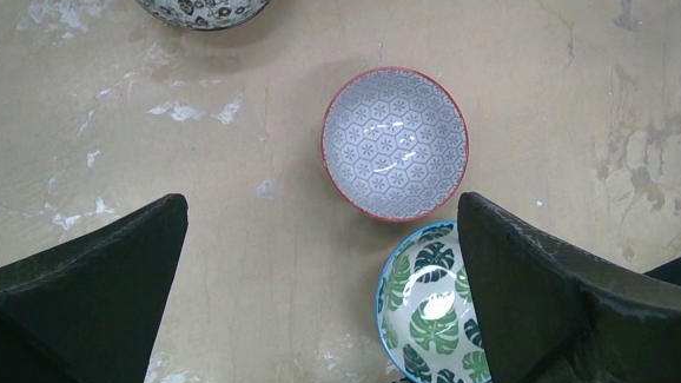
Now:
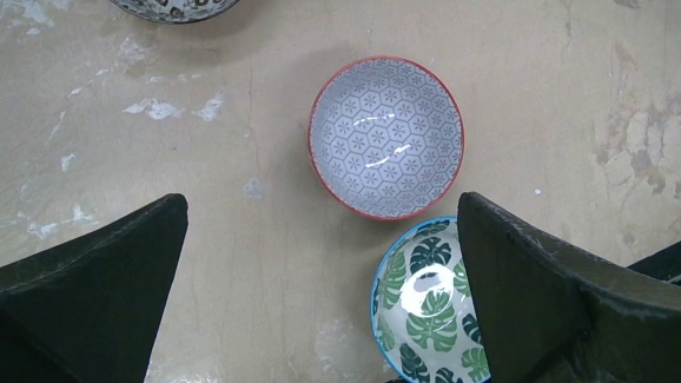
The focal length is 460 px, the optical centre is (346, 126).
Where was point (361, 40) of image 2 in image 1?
[372, 53]
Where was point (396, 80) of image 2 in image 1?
[405, 91]
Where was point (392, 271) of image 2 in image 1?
[397, 274]
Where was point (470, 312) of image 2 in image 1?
[472, 317]
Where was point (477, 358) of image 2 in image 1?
[478, 361]
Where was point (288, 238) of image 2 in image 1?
[297, 239]
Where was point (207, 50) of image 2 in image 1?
[228, 57]
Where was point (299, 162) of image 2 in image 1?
[311, 166]
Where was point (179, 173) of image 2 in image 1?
[197, 173]
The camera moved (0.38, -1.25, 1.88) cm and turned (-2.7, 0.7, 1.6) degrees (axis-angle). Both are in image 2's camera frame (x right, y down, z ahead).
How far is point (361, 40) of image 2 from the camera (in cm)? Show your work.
Match in image 1: (372, 53)
Lens distortion: small
Without the rotation = (372, 53) rotated by (2.7, -0.7, -1.6) degrees = (364, 30)
Disparity in y = 30 - 40 = -10 px
Pixels from centre = 30 - 126 = -96 px
Depth = (focal length * move down - pixels from centre * move ahead) / disparity = (460 * (-1.25) - (-96) * 1.88) / (-10) = (-575 - (-180.48)) / (-10) = -394.52 / (-10) = 39.5 cm
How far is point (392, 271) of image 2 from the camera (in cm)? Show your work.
Match in image 1: (397, 274)
Lens distortion: small
Without the rotation = (397, 274) rotated by (2.7, -0.7, -1.6) degrees = (394, 249)
Disparity in y = 249 - 271 = -22 px
Pixels from centre = 249 - 126 = 123 px
Depth = (focal length * move down - pixels from centre * move ahead) / disparity = (460 * (-1.25) - 123 * 1.88) / (-22) = (-575 - 231.24) / (-22) = -806.24 / (-22) = 36.6 cm
